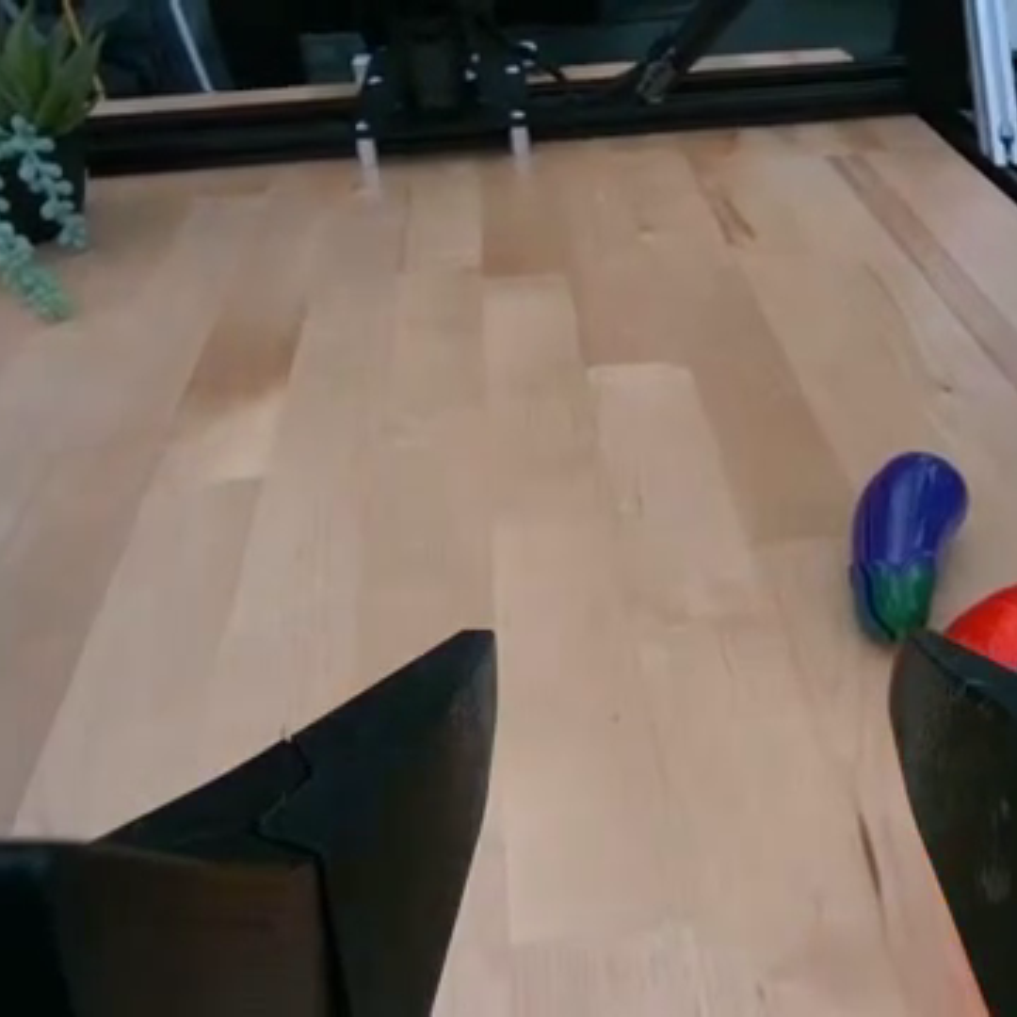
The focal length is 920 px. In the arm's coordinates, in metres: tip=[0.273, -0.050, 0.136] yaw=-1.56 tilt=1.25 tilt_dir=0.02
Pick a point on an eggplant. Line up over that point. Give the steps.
Eggplant: pixel (905, 538)
Going straight down, the gripper lands: below the picture
Gap right in the picture: about 0.084 m
Gap up in the picture: about 0.158 m
Picture right, in the arm's axes = (cos(yaw), sin(yaw)) = (cos(-1.56), sin(-1.56)) = (0.011, -1.000)
Picture up, in the arm's axes = (-sin(yaw), cos(yaw)) = (1.000, 0.011)
Move = gap right * picture right + gap up * picture up = 0.084 * (0.011, -1.000) + 0.158 * (1.000, 0.011) = (0.159, -0.082) m
Target = tip + move = (0.273, -0.050) + (0.159, -0.082) = (0.432, -0.132) m
Distance to move = sqrt(0.159^2 + (-0.082)^2) = 0.179 m
Already lined up (within 0.02 m)? 0.179 >= 0.02, so no
